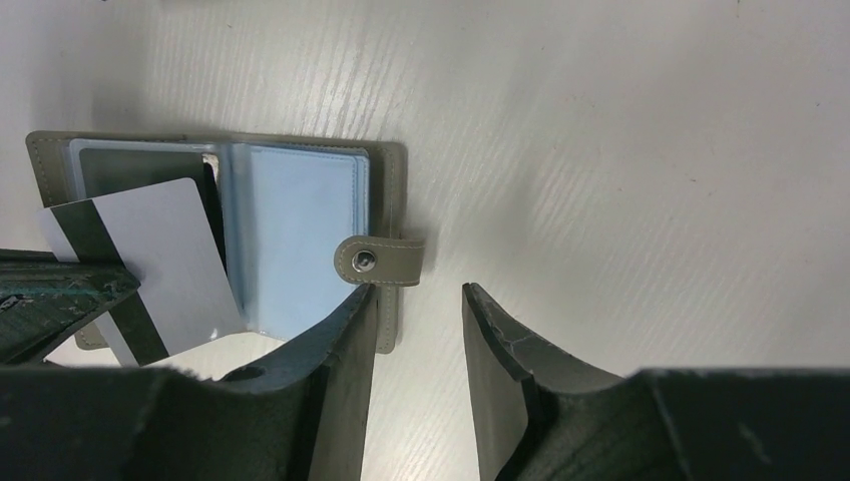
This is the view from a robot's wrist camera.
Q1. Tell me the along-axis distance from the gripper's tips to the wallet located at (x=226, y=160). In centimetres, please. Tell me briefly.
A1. Looks like 7.1 centimetres.

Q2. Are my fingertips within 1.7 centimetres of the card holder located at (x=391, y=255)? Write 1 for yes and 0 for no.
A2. 0

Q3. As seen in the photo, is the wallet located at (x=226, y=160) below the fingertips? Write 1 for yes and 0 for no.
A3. 0.

